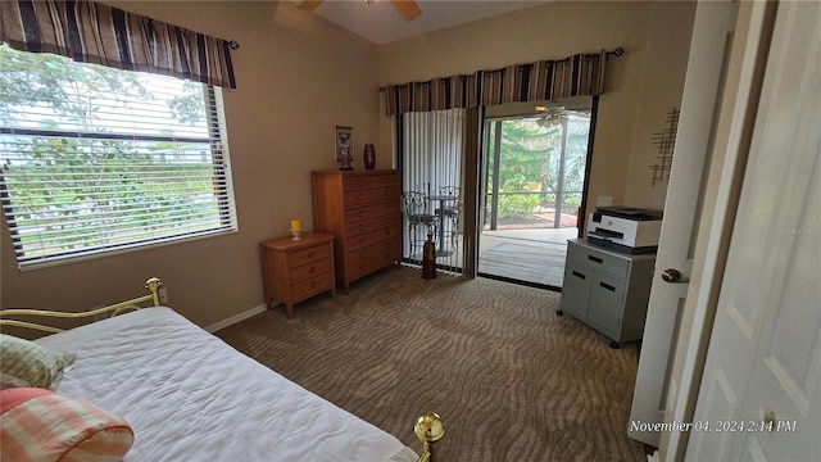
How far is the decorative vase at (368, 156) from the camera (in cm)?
378.3
